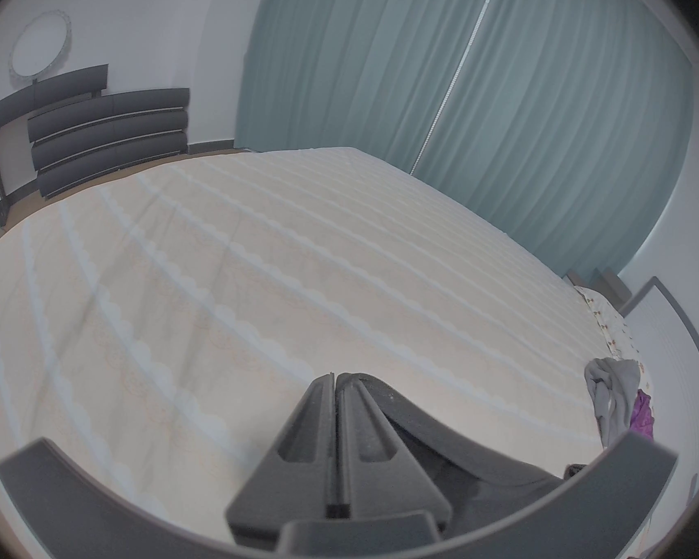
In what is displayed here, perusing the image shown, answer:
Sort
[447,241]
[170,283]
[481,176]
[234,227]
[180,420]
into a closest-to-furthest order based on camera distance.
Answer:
[180,420]
[170,283]
[234,227]
[447,241]
[481,176]

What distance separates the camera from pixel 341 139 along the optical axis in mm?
1280

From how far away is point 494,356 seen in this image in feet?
0.86

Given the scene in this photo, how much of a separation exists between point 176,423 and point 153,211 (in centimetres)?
28.1

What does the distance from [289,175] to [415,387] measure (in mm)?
479

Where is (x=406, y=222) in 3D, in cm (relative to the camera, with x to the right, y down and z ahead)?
(13.0, -12.9, 46.9)

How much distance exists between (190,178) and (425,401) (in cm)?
49.6

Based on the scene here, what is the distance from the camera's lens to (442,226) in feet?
1.82

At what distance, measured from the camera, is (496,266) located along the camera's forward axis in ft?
1.68

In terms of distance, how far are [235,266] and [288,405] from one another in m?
0.15

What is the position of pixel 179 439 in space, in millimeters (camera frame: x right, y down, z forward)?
(-113, 110, 96)

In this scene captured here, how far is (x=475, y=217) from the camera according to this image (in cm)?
85.6

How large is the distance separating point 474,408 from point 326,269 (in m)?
0.24

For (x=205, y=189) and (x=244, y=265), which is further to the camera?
(x=205, y=189)

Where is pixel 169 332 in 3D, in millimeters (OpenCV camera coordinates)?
(-151, 47, 141)

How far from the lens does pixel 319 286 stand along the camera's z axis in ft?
0.79

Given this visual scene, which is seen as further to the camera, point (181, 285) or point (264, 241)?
point (264, 241)

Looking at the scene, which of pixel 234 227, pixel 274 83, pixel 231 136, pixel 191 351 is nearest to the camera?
pixel 191 351

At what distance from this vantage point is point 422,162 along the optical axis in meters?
1.17

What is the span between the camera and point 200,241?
0.22 meters

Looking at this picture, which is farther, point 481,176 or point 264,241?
point 481,176

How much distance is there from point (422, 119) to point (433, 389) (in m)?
1.38

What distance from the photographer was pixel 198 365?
0.14 m
